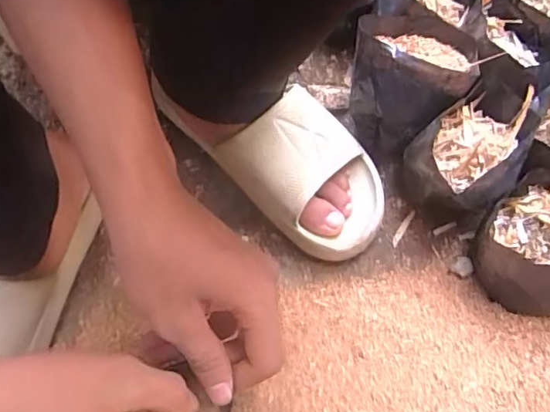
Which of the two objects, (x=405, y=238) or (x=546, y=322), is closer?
(x=546, y=322)

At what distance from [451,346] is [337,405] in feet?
0.363

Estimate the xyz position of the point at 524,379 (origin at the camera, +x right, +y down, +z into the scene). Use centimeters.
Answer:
(19.3, 13.5, 37.9)

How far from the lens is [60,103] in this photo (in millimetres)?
272

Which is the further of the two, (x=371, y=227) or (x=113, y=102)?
(x=371, y=227)

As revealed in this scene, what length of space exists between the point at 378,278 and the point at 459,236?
9.2 centimetres

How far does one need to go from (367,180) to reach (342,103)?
0.318ft

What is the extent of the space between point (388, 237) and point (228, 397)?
0.800 feet

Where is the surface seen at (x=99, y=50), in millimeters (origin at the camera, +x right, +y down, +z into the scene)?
(-85, -76, 267)

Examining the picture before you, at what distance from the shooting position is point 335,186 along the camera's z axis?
460 millimetres

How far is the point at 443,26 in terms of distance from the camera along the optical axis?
18.24 inches

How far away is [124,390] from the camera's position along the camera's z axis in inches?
10.16

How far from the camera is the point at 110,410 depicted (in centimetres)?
25.2

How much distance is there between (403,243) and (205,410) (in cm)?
25.1

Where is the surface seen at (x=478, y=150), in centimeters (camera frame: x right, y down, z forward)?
(16.7, -4.6, 41.0)

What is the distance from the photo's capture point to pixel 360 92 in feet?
1.483

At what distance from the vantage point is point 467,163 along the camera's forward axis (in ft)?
1.361

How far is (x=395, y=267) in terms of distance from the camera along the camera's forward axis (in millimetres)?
469

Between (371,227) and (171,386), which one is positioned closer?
(171,386)

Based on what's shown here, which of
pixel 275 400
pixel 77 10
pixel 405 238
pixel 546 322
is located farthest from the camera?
pixel 405 238

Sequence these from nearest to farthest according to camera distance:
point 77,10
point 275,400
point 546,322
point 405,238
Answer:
point 77,10 < point 275,400 < point 546,322 < point 405,238

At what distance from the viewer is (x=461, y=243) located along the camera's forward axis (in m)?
0.480

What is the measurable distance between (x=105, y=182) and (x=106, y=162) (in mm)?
10
